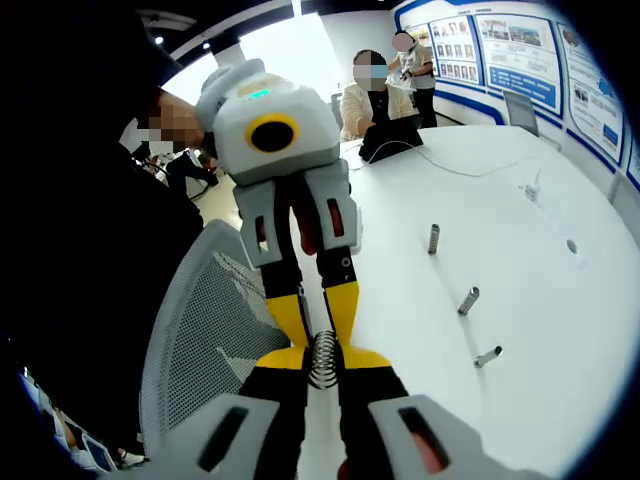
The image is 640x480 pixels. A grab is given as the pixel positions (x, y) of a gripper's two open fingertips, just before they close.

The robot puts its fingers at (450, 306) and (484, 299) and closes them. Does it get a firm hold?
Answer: Yes

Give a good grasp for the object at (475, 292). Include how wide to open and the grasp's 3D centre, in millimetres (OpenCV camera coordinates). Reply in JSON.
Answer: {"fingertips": [[465, 292], [469, 314]], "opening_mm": 32, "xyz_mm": [183, 70, 217]}

